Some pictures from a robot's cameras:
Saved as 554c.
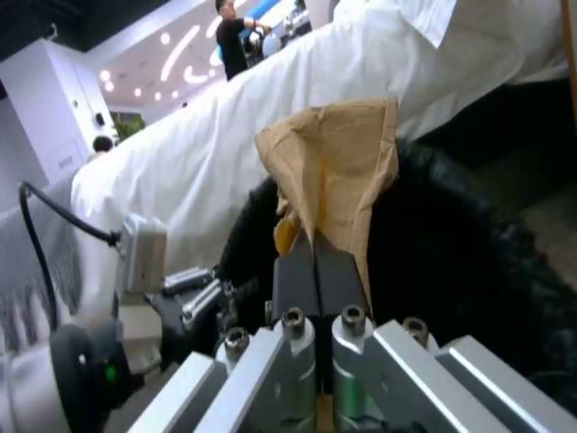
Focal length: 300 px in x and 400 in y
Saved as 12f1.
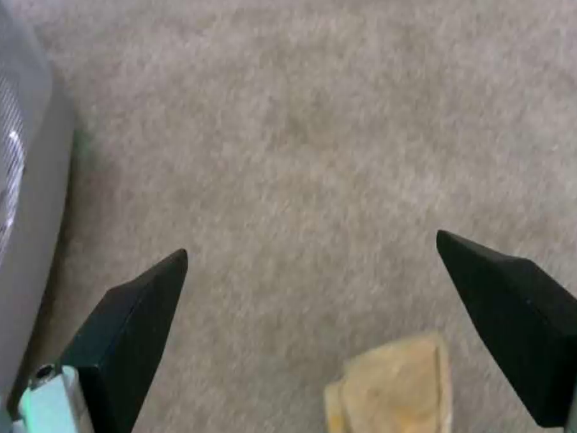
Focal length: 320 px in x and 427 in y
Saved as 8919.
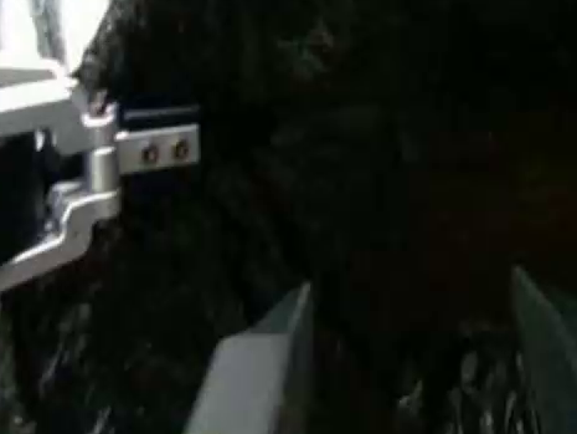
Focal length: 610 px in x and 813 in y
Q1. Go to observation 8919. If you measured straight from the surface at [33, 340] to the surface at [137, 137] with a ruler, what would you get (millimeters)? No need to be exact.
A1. 76

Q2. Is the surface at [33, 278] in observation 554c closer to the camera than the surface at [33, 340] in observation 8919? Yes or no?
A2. no

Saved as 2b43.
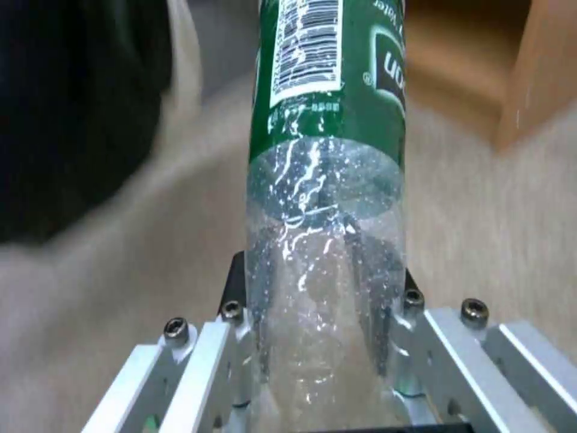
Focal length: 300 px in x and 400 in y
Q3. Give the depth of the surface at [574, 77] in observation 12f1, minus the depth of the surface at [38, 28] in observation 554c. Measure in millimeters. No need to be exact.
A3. -3791

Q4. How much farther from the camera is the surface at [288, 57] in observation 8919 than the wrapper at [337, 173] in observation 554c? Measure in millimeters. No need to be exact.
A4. 93

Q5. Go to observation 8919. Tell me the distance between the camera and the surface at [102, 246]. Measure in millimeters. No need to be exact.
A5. 250

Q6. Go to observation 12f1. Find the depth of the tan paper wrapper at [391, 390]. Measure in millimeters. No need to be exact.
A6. 177

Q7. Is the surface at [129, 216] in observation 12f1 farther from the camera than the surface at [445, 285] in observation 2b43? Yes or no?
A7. no

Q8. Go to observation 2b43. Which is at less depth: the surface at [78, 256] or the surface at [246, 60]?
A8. surface at [78, 256]

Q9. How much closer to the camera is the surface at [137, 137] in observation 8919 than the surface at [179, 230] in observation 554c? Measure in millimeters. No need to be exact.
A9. 387

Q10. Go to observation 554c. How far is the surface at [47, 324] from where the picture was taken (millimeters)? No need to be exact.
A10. 622

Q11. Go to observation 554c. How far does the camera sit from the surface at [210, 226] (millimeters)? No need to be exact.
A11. 611

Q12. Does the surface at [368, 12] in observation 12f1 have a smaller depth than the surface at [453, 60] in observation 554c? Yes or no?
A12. yes

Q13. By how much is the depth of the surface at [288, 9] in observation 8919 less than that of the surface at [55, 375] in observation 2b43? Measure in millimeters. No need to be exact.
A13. 102

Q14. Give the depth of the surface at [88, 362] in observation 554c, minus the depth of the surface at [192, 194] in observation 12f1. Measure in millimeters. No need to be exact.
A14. -58

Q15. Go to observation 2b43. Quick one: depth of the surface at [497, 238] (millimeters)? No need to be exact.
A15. 357

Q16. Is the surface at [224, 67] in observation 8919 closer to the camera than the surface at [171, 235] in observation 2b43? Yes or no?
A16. yes

